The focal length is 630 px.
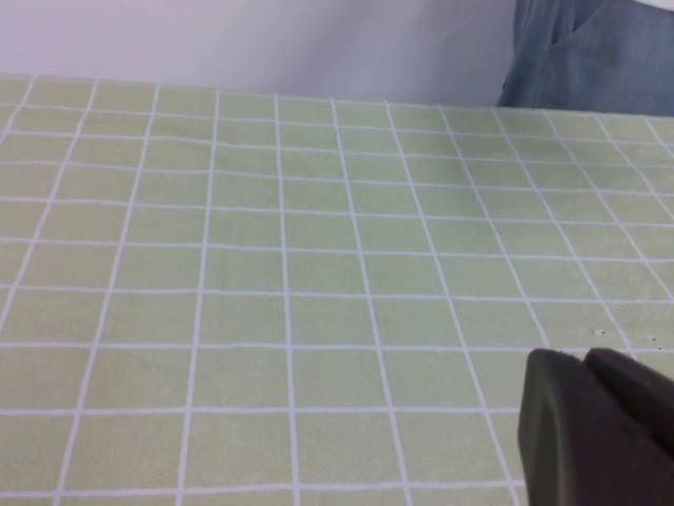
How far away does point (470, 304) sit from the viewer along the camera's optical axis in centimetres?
39.5

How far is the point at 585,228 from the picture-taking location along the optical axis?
18.07 inches

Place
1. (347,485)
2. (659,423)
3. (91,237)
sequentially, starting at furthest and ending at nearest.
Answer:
(91,237)
(347,485)
(659,423)

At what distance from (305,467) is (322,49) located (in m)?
0.477

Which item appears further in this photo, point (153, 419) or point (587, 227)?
point (587, 227)

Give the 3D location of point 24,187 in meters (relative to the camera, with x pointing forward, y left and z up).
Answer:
(0.450, 0.216, 0.052)

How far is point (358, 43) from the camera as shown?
2.159 feet

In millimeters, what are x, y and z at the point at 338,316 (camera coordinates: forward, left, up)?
(372, -3, -32)

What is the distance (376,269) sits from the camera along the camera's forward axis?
406 mm

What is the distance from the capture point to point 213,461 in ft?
0.976

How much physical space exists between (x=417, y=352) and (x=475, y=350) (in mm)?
33

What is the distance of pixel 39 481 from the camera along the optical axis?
0.937ft

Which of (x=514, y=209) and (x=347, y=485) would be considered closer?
(x=347, y=485)

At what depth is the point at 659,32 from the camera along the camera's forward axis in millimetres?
647

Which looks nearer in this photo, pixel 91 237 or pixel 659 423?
pixel 659 423

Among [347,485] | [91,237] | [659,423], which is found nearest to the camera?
[659,423]

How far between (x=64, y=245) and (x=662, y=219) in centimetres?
41.9

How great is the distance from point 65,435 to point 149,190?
0.203m

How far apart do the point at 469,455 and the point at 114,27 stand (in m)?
0.519

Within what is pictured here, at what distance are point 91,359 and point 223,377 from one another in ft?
0.232

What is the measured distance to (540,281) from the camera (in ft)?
1.344

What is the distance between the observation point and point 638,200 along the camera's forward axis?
1.612 feet

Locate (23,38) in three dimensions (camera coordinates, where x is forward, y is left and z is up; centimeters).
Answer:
(60.7, 29.3, 21.2)
